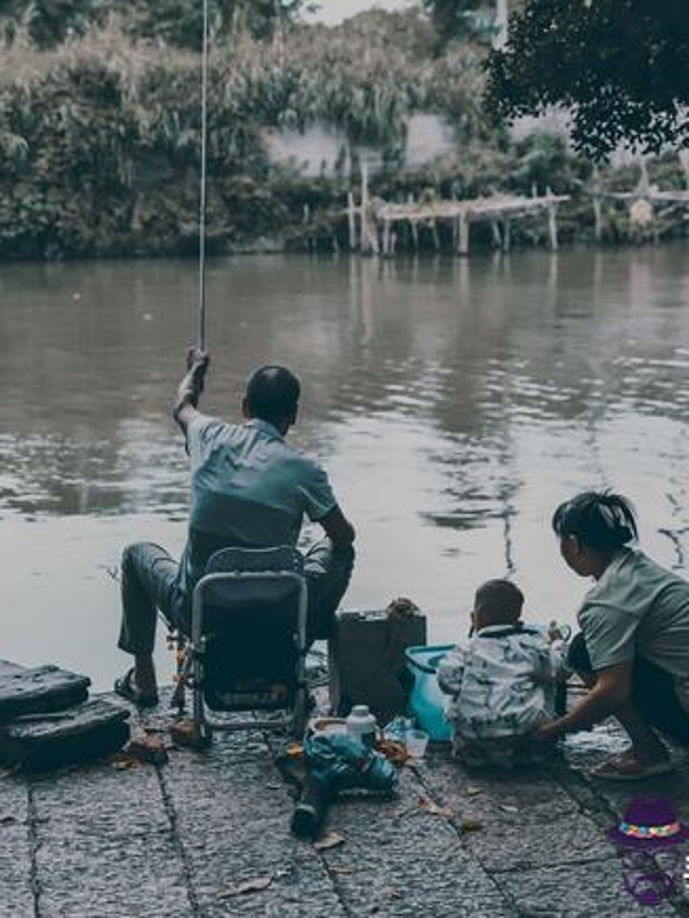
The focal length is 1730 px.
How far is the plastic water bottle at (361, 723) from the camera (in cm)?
521.3
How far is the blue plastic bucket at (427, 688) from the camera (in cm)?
566.0
